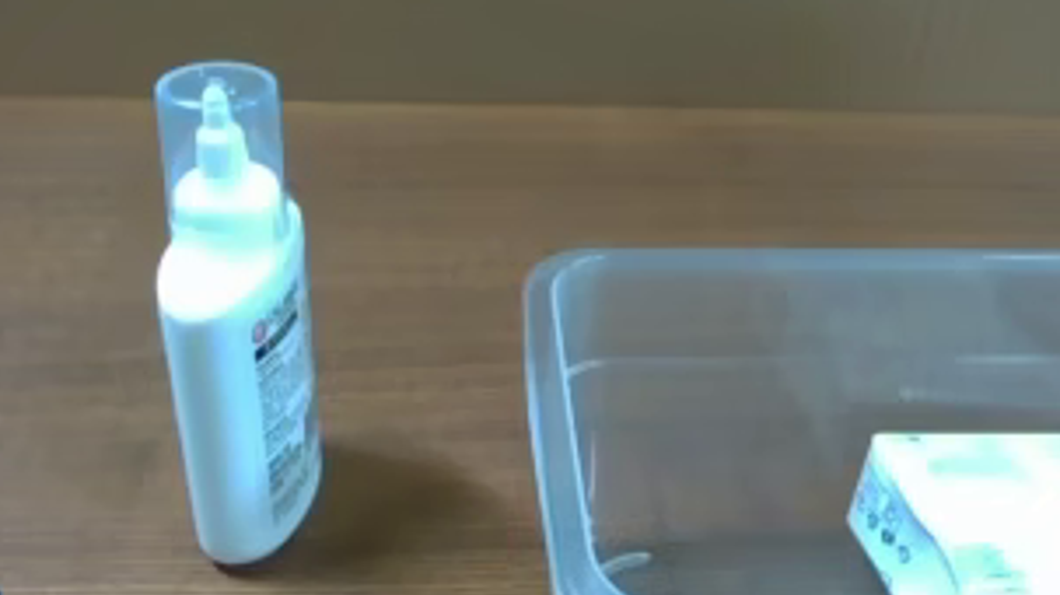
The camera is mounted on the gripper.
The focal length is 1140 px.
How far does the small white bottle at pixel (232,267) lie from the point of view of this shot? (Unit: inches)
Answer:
11.3 inches
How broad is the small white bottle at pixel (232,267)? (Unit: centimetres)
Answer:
3.7 centimetres
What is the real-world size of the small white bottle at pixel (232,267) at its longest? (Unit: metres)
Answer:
0.141 metres
